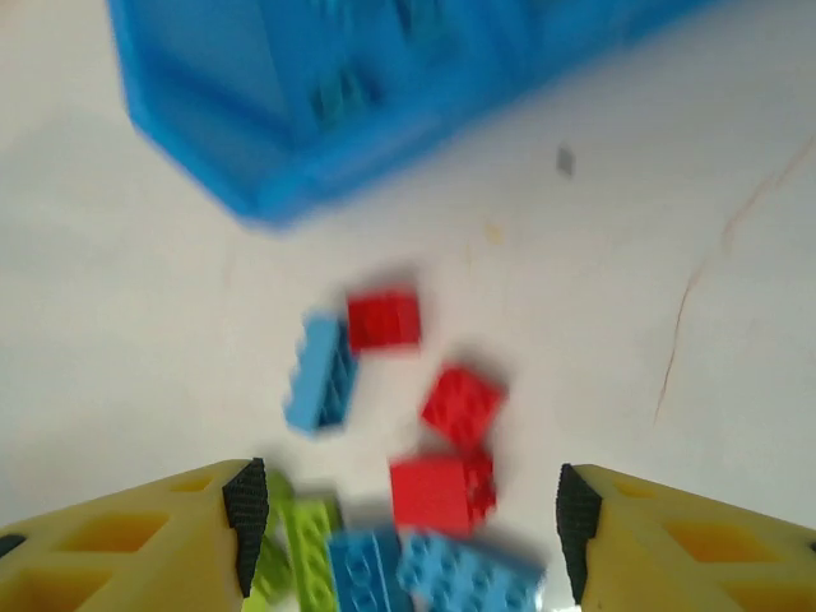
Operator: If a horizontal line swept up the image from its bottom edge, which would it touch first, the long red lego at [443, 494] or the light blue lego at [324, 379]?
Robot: the long red lego
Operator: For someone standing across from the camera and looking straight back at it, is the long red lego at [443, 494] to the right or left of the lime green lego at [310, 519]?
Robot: left
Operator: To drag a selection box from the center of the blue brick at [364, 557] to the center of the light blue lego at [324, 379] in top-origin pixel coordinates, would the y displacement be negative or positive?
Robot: negative
